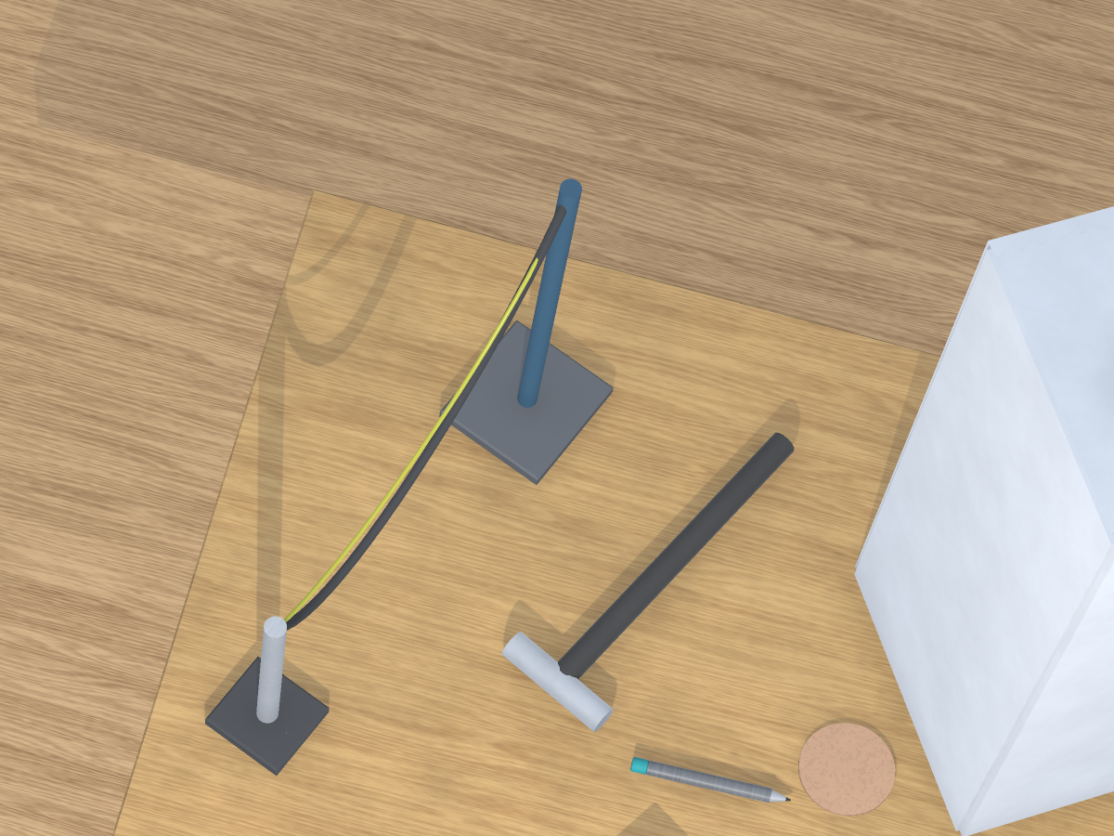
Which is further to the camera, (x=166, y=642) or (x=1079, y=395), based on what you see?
(x=166, y=642)

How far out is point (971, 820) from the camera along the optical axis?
149.33 inches

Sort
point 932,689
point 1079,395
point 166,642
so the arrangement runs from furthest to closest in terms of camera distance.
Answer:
point 166,642, point 932,689, point 1079,395

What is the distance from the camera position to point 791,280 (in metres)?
5.020

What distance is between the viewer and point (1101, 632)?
3.408 metres

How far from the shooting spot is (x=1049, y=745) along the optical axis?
365.6 centimetres

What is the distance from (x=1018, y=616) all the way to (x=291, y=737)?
0.693 metres

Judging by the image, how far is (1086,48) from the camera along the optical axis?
5.189m

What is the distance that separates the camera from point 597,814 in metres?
3.810

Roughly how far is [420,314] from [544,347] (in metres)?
0.201

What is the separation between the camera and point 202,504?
190.17 inches

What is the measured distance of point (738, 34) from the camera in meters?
5.151

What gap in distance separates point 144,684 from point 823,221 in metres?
0.989

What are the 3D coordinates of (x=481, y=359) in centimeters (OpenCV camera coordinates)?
(-6.5, -5.1, 367.4)

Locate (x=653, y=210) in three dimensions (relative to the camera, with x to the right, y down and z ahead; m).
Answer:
(0.113, -0.245, 5.041)

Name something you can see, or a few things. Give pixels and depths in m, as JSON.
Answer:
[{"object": "marker", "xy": [705, 780], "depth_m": 3.819}]

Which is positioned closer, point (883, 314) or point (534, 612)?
point (534, 612)

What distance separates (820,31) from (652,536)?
4.538ft
